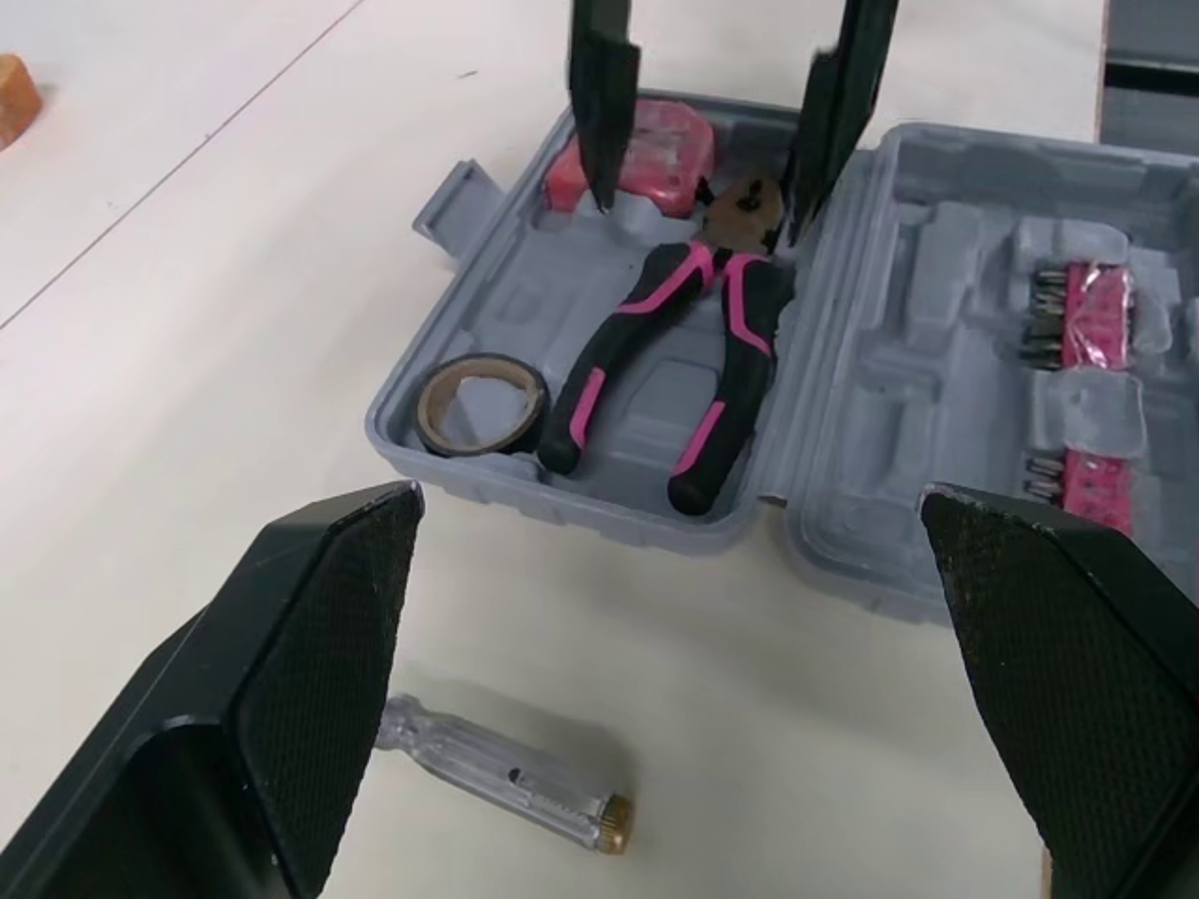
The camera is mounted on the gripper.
1. If the grey plastic tool case at <905, 392> were knocked straight sideways toward the farther of the photo's left and right edges, which edge would it head for, left or right?
[A] left [B] right
[A] left
2. After mirroring the image left-to-right, is the grey plastic tool case at <905, 392> on the right or left side?
[A] right [B] left
[B] left
